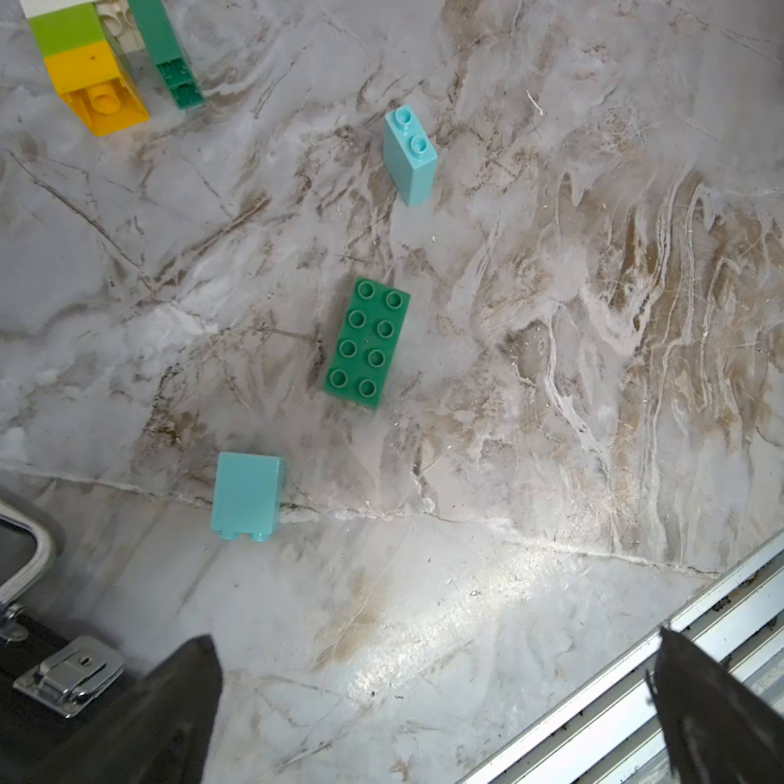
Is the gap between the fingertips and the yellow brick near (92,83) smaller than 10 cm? no
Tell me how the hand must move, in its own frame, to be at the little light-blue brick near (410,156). left by 1.3 cm, up by 9.4 cm, forward by 20.5 cm
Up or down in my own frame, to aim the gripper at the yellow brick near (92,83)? up
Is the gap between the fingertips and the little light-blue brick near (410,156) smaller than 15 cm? no
